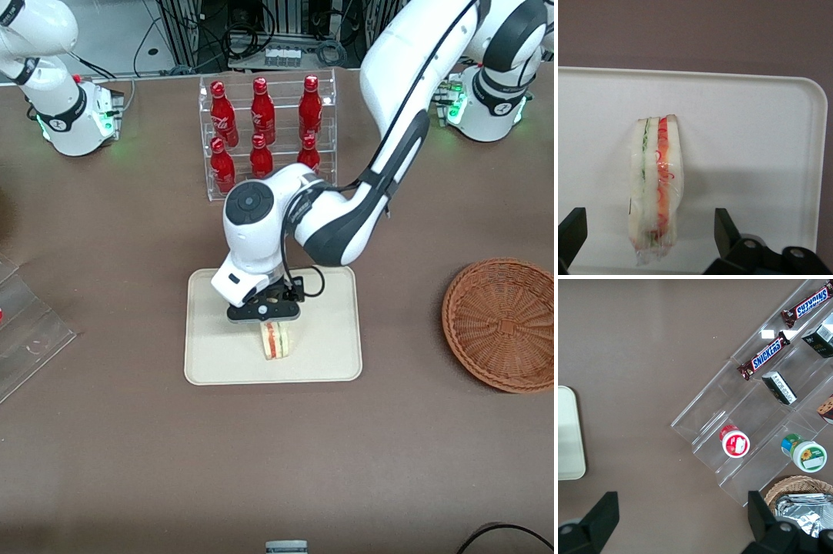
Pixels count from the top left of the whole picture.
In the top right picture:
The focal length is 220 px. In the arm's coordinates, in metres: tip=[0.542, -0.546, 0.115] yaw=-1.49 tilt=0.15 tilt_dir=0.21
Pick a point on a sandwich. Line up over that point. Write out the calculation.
Sandwich: at (656, 189)
Where the gripper would land: (654, 205)
Offset right in the image ~ 0.002 m
Offset up in the image ~ 0.011 m
Image right, in the arm's axes = (cos(yaw), sin(yaw)) = (cos(-1.49), sin(-1.49)) = (0.081, -0.997)
Image up, in the arm's axes = (-sin(yaw), cos(yaw)) = (0.997, 0.081)
Move = offset right * image right + offset up * image up = 0.002 * (0.081, -0.997) + 0.011 * (0.997, 0.081) = (0.011, -0.001) m
New position = tip + move = (0.542, -0.546) + (0.011, -0.001) = (0.553, -0.547) m
Distance to move = sqrt(0.011**2 + (-0.001)**2) = 0.011 m
Lined up before the move (within 0.02 m)? 0.011 < 0.02, so yes
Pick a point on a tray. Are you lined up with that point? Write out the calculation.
Tray: at (570, 144)
Where the gripper would land: (654, 205)
Offset right in the image ~ -0.109 m
Offset up in the image ~ 0.048 m
Image right, in the arm's axes = (cos(yaw), sin(yaw)) = (cos(-1.49), sin(-1.49)) = (0.081, -0.997)
Image up, in the arm's axes = (-sin(yaw), cos(yaw)) = (0.997, 0.081)
Move = offset right * image right + offset up * image up = -0.109 * (0.081, -0.997) + 0.048 * (0.997, 0.081) = (0.039, 0.113) m
New position = tip + move = (0.542, -0.546) + (0.039, 0.113) = (0.581, -0.433) m
Distance to move = sqrt(0.039**2 + 0.113**2) = 0.120 m
Lined up (within 0.02 m)? 0.120 >= 0.02, so no
